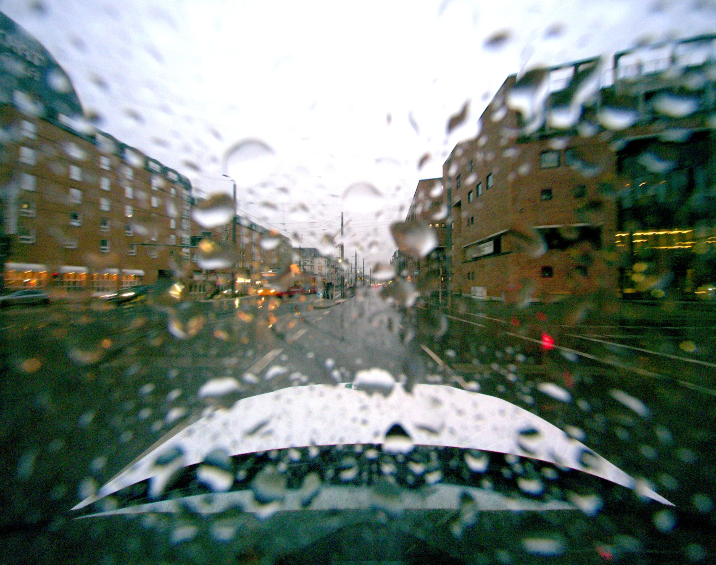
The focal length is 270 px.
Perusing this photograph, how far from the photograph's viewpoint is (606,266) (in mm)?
21690

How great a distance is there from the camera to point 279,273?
98.2 feet

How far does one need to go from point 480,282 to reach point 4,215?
49.2 m

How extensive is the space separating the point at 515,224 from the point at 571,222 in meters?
4.19

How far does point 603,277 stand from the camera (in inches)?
855

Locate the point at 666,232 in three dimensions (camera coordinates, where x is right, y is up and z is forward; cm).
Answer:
(2263, 358, 1996)

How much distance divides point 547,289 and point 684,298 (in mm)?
8266

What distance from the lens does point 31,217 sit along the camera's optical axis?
28.5 meters

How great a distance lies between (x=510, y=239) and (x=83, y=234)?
49.4 metres

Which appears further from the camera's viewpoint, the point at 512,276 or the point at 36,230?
the point at 36,230

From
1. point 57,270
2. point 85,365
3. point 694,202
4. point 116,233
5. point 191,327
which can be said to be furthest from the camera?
point 116,233

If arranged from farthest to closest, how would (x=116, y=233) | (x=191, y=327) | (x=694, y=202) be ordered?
(x=116, y=233), (x=694, y=202), (x=191, y=327)

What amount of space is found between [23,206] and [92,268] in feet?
29.3

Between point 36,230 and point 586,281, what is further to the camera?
point 36,230

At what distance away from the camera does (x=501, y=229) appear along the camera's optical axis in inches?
1008

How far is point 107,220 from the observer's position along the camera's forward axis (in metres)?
36.4

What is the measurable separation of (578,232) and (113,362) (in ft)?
103

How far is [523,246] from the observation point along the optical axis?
34.2 metres

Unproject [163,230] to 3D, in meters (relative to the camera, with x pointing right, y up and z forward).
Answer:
(-33.92, 8.43, 45.49)

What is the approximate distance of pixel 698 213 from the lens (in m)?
19.0

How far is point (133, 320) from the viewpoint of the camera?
19.7m

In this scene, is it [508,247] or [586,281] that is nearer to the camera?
[586,281]

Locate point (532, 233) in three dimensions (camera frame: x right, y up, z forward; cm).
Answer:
(1592, 442, 2510)
